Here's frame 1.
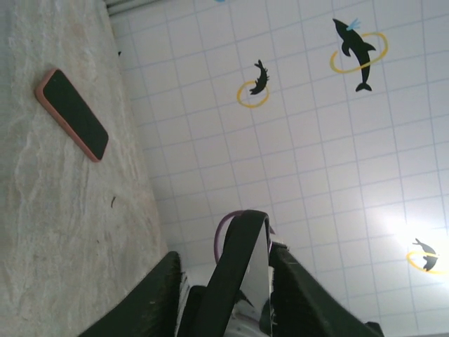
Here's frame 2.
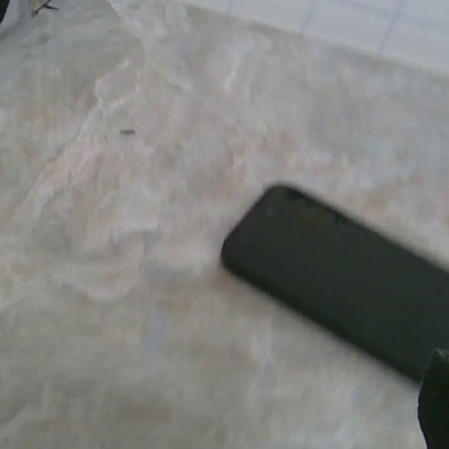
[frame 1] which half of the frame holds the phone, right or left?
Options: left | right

left

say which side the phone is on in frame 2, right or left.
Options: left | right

right

